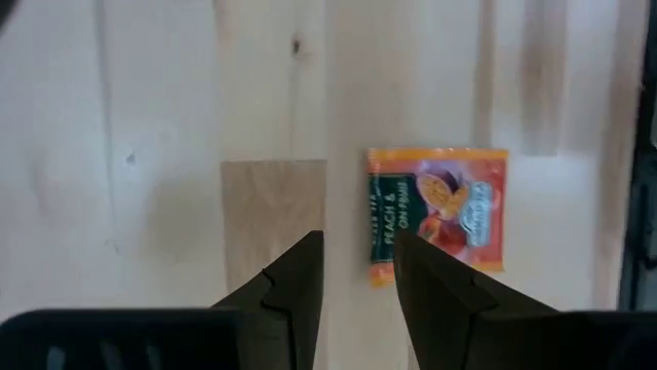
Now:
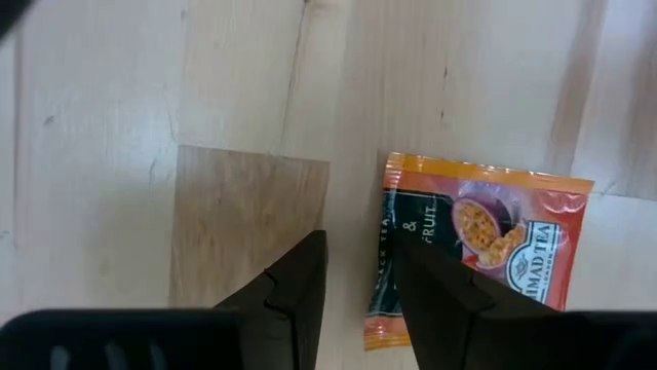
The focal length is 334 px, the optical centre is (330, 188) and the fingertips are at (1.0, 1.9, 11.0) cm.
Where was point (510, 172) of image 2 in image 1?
[453, 150]
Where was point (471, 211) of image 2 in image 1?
[430, 181]
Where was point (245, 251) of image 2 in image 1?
[274, 232]
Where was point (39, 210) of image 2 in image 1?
[130, 222]
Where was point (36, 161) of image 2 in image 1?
[125, 188]
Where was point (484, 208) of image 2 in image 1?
[438, 178]
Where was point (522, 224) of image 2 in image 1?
[465, 185]
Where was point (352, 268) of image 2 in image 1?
[354, 231]
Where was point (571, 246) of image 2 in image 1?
[500, 195]
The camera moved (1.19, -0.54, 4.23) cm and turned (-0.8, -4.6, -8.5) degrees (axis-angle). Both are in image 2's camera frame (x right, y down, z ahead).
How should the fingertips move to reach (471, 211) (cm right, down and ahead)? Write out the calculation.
In image 1: (430, 181)
Lens distortion: small
Without the rotation = (430, 181) rotated by (0.8, 4.6, 8.5) degrees = (460, 193)
Parallax in y = 193 - 211 = -18 px
Pixels from centre = 193 - 188 = 5 px
Depth = (focal length * move down - pixels from centre * move ahead) / parallax = (334 * (-0.54) - 5 * 4.23) / (-18) = (-180.36 - 21.15) / (-18) = -201.51 / (-18) = 11.2 cm
Right of the camera = (x - centre x) * depth / focal length = (471 - 330) * 11.2 / 334 = 4.7 cm
Down from the camera = (y - centre y) * depth / focal length = (211 - 188) * 11.2 / 334 = 0.8 cm
Offset = (right, down, depth) - fingertips = (4.7, 0.8, 11.2) - (1.0, 1.9, 11.0) = (3.7, -1.1, 0.2) cm
Between the fingers? maybe
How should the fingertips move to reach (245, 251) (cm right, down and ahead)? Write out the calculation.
In image 1: (274, 232)
Lens distortion: small
Without the rotation = (274, 232) rotated by (0.8, 4.6, 8.5) degrees = (296, 220)
Parallax in x = 296 - 245 = 51 px
Pixels from centre = 296 - 330 = -34 px
Depth = (focal length * move right - pixels from centre * move ahead) / parallax = (334 * 1.19 - (-34) * 4.23) / 51 = (397.46 - (-143.82)) / 51 = 541.28 / 51 = 10.6 cm
Right of the camera = (x - centre x) * depth / focal length = (245 - 330) * 10.6 / 334 = -2.7 cm
Down from the camera = (y - centre y) * depth / focal length = (251 - 188) * 10.6 / 334 = 2.0 cm
Offset = (right, down, depth) - fingertips = (-2.7, 2.0, 10.6) - (1.0, 1.9, 11.0) = (-3.7, 0.1, -0.4) cm
Between the fingers? maybe
